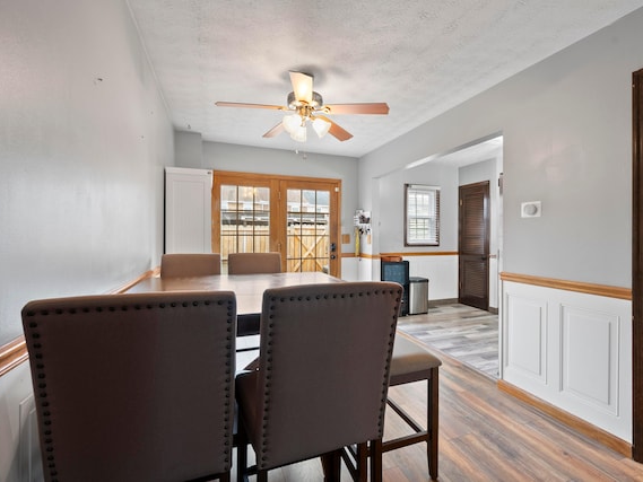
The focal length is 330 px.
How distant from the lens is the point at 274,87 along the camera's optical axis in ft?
9.30

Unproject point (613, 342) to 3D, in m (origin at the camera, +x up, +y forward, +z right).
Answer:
(-0.58, 1.81, 1.68)

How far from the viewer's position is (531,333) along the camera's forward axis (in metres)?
2.30

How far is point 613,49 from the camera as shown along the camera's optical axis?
1.82 m

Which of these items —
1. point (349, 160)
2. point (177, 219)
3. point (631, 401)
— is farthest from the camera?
point (349, 160)

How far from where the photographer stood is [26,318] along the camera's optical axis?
2.38 ft

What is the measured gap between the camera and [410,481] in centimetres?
157

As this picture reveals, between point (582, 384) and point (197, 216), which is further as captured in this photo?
point (197, 216)

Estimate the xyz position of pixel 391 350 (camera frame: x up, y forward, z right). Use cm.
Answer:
(-38, 113, 25)

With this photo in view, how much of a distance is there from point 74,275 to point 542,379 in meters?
2.76

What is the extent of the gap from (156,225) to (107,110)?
1673 millimetres

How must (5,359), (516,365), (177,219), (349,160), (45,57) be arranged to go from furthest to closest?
(349,160) > (177,219) > (516,365) > (45,57) > (5,359)

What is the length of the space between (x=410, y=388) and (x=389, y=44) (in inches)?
99.8

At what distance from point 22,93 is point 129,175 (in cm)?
121

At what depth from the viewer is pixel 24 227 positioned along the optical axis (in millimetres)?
963

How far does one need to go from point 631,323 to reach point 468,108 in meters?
2.05

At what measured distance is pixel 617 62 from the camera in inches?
70.7

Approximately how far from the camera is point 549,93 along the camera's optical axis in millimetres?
2181

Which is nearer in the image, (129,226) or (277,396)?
(277,396)

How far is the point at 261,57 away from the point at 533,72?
1957mm

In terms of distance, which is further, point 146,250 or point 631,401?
point 146,250

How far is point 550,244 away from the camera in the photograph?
2173 mm

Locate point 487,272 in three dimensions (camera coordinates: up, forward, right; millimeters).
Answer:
(-493, 5001, 2598)
